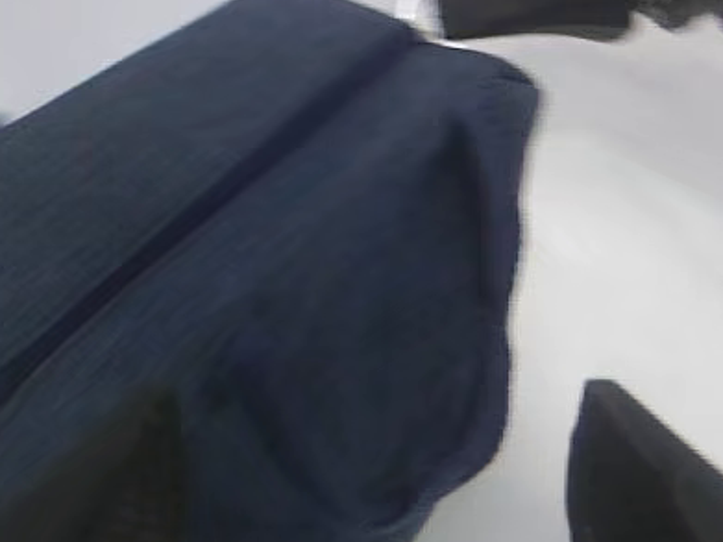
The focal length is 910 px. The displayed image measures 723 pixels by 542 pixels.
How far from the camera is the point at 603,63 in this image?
0.635 m

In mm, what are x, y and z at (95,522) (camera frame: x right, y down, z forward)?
(-25, 24, 88)

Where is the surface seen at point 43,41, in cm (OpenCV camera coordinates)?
(-18.1, -13.1, 51.3)

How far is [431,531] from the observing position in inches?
14.91

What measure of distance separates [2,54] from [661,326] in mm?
383

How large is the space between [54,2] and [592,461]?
18.54 inches

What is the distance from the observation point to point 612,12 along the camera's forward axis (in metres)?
0.343

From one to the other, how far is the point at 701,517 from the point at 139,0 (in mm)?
513

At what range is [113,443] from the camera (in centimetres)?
10.1

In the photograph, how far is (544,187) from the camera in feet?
1.756

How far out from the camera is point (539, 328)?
458 millimetres

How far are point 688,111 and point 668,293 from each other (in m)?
0.176

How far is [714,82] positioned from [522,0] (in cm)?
33.7

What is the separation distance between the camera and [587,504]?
11.4 centimetres

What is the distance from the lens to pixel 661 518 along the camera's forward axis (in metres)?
0.091

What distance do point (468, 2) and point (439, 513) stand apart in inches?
8.16

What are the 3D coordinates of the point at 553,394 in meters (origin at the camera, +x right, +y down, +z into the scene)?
(0.090, 0.058, 0.432)

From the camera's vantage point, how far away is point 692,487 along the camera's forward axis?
0.302 ft
